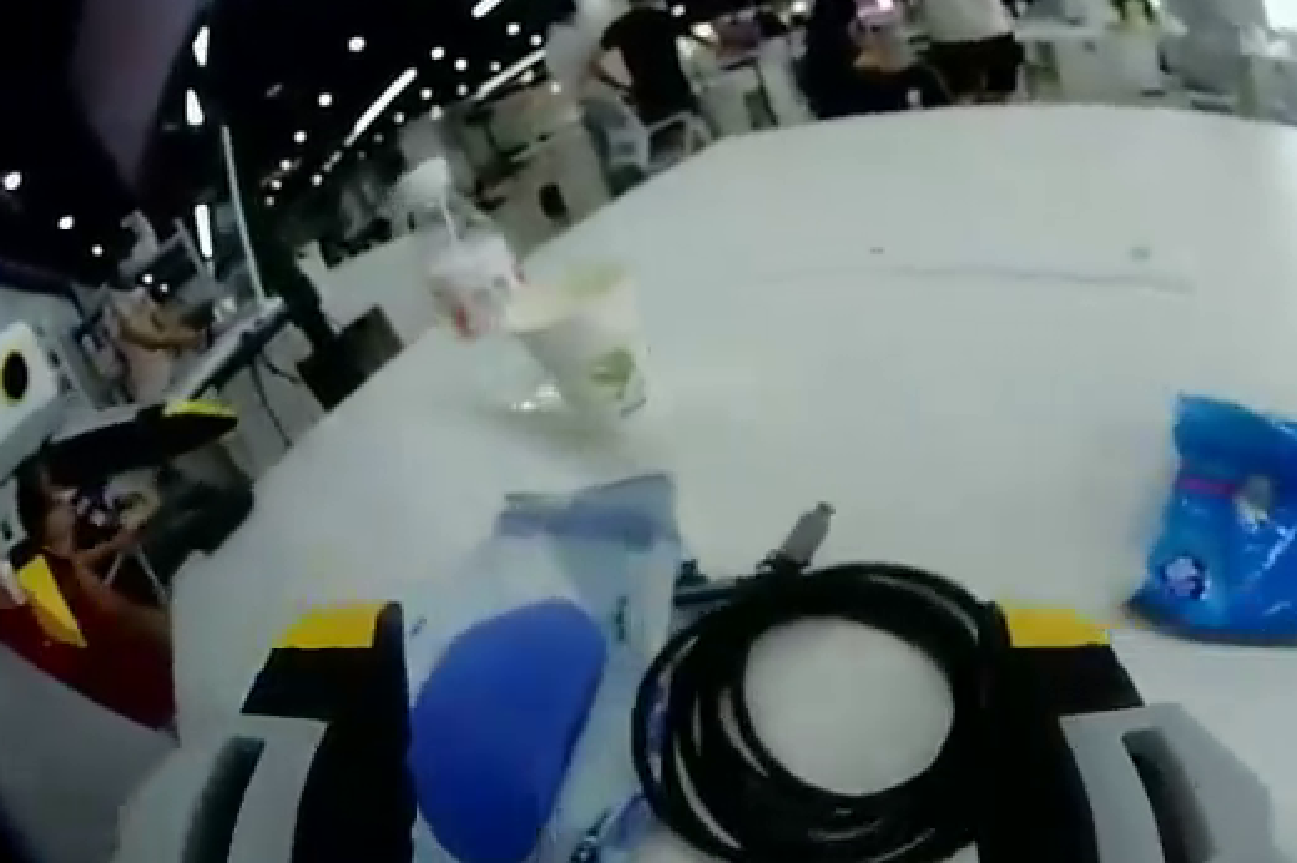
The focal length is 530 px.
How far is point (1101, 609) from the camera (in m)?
0.12
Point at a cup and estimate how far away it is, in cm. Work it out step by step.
Location: (579, 325)
Edge pixels: (534, 359), (641, 333)
Span in the image = √((641 - 534)² + (359 - 333)²) = 110 px
Actual span ≈ 5.5 cm
Distance = focal length × actual span / span in the image = 530 × 5.5 / 110 = 26.5 cm
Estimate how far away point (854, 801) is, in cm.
9.6
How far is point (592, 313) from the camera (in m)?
0.25
